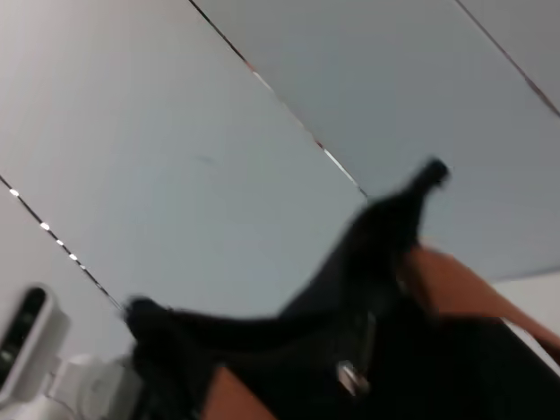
How do the surface at (x=552, y=171) and the surface at (x=407, y=175) compare, which is closer to the camera? Answer: the surface at (x=552, y=171)
What's the camera's distance to the surface at (x=199, y=298)? Roughly is fine. Answer: 817 mm
Estimate the distance between the camera and the surface at (x=262, y=301). Roughly is fine. Answer: 837 mm
